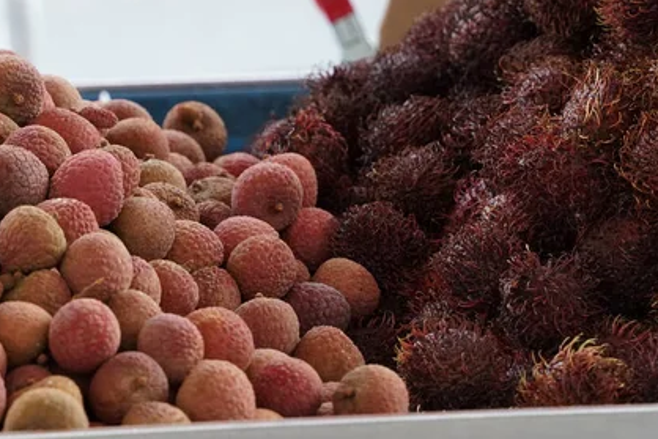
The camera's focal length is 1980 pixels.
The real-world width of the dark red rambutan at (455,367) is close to 1.5 inches.
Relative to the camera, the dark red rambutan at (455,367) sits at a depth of 33.8 inches.
